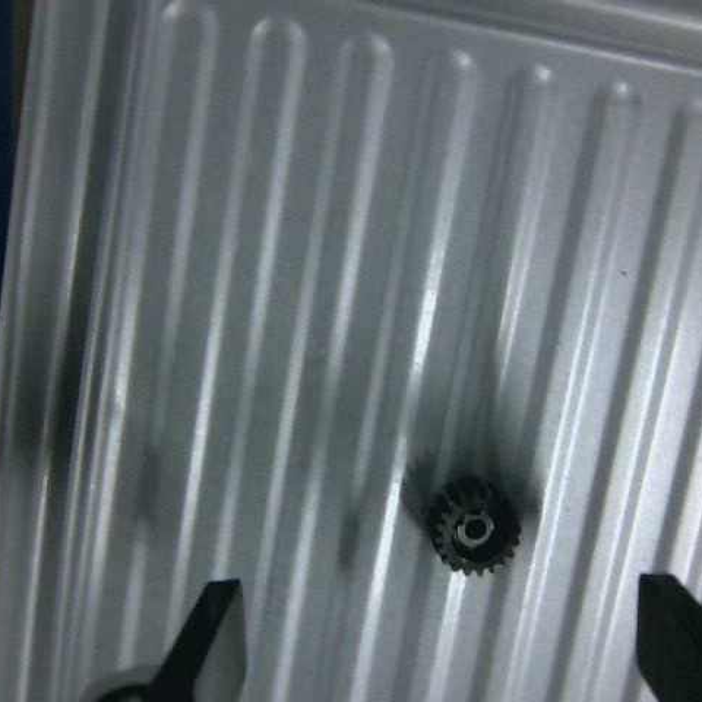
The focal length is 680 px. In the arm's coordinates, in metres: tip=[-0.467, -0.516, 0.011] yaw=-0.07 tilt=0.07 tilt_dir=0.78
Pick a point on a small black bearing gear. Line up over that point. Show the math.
Small black bearing gear: at (473, 519)
Spot straight below the gripper: (429, 572)
Gap right in the image ~ 0.010 m
Gap up in the image ~ 0.016 m
Image right, in the arm's axes = (cos(yaw), sin(yaw)) = (cos(-0.07), sin(-0.07)) = (0.998, -0.070)
Image up, in the arm's axes = (-sin(yaw), cos(yaw)) = (0.070, 0.998)
Move = gap right * image right + gap up * image up = 0.010 * (0.998, -0.070) + 0.016 * (0.070, 0.998) = (0.011, 0.015) m
Goal = tip + move = (-0.467, -0.516) + (0.011, 0.015) = (-0.456, -0.501) m
Distance to move = sqrt(0.011**2 + 0.015**2) = 0.019 m
Already lined up (within 0.02 m)? 0.019 < 0.02, so yes
